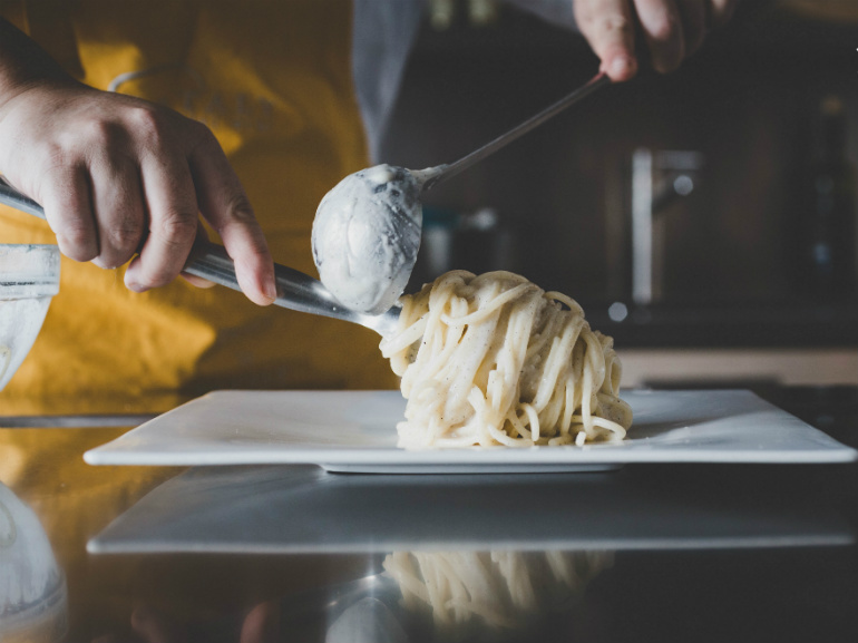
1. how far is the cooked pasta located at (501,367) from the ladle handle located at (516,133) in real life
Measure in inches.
5.1 in
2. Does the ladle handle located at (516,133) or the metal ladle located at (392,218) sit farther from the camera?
the ladle handle
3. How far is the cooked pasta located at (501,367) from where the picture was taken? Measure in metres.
0.604 m
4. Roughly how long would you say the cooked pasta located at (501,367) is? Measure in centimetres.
12.7 cm
